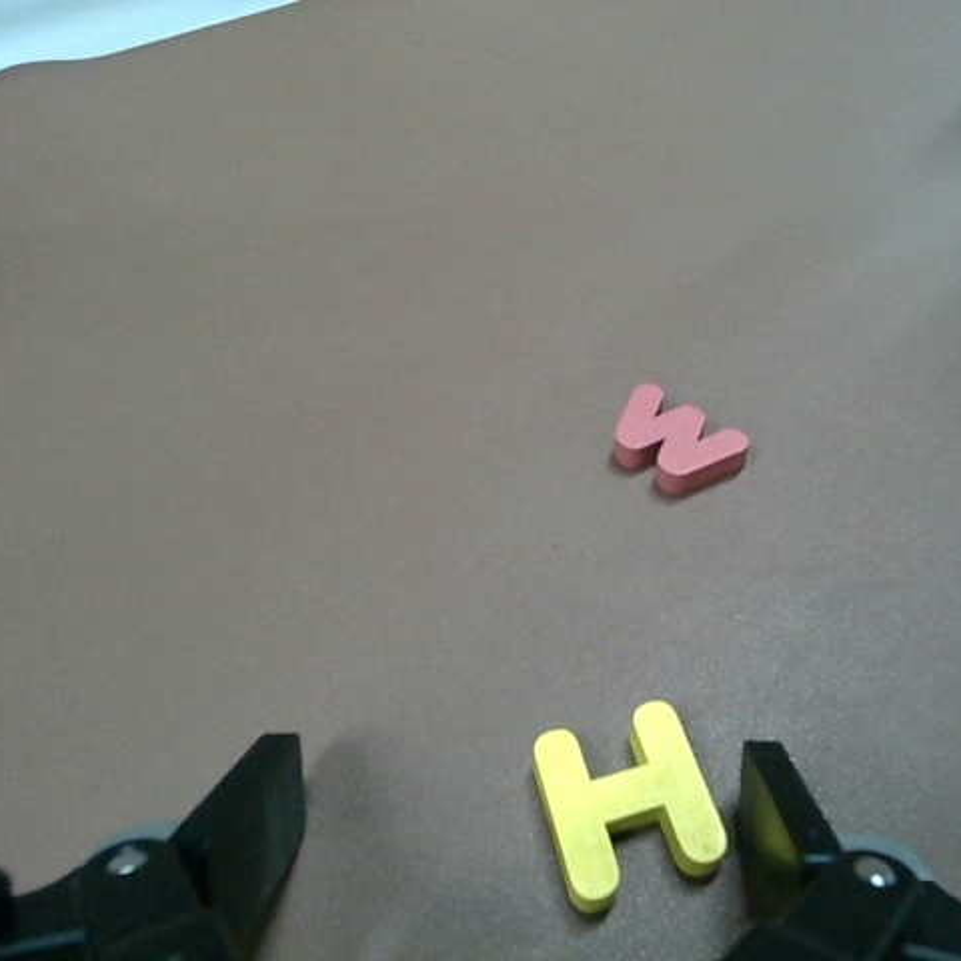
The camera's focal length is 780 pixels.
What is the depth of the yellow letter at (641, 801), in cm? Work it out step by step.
Actual span ≈ 3.0 cm
Edge pixels: (551, 828), (705, 783)
Apparent span = √((705 - 551)² + (828 - 783)²) = 160 px
Depth = focal length × actual span / apparent span = 780 × 3.0 / 160 = 14.6 cm
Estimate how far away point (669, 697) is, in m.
0.164
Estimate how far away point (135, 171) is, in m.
0.321
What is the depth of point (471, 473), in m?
0.206
